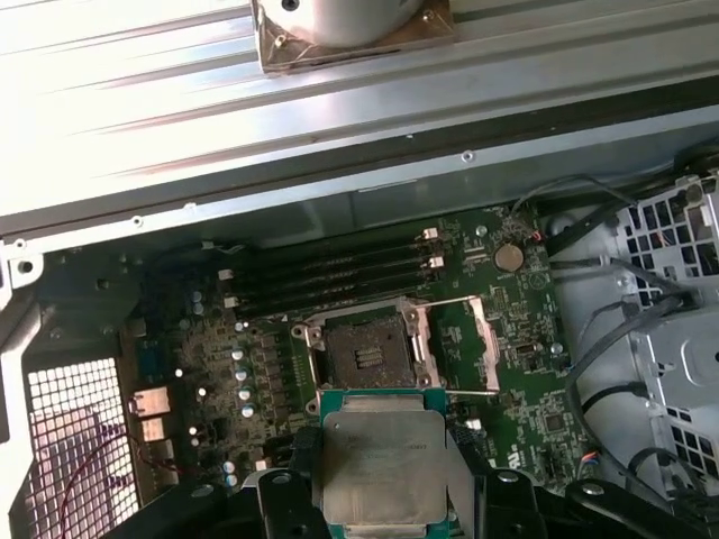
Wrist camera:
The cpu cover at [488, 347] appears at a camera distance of 32.1 cm.
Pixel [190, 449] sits 31.5 cm from the camera.
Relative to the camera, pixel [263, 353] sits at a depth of 32.0 cm.
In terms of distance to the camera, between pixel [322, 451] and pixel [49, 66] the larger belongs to pixel [49, 66].
